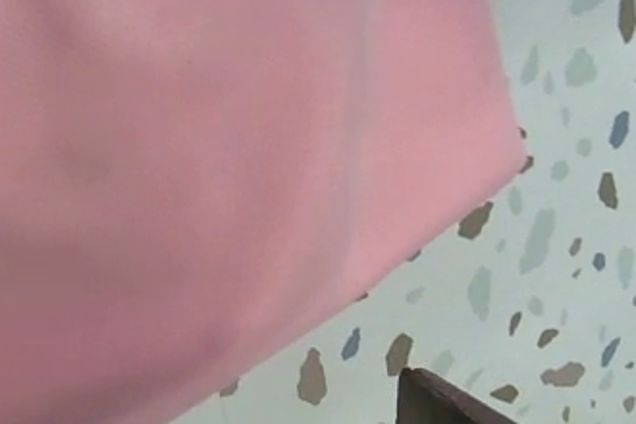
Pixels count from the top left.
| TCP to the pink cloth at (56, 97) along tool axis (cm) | 7.4 |
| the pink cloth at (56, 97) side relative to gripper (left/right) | left |
